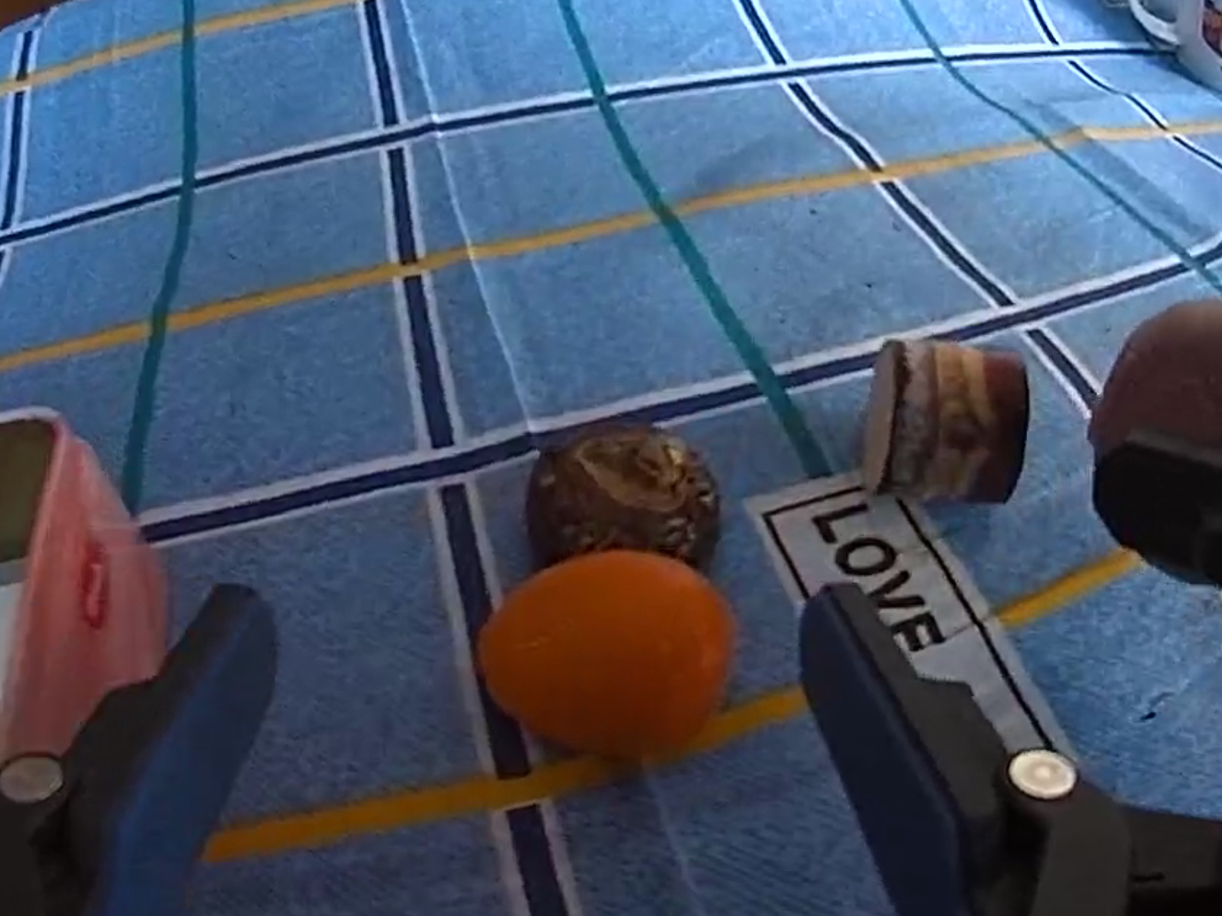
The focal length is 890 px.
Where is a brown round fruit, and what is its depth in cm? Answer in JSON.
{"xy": [624, 497], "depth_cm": 16.1}
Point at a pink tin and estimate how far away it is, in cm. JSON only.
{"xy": [79, 536], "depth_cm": 14.1}
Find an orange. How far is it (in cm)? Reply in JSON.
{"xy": [608, 670], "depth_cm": 13.1}
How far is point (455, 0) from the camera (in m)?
0.340
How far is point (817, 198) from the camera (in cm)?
26.7
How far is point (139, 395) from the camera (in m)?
0.226
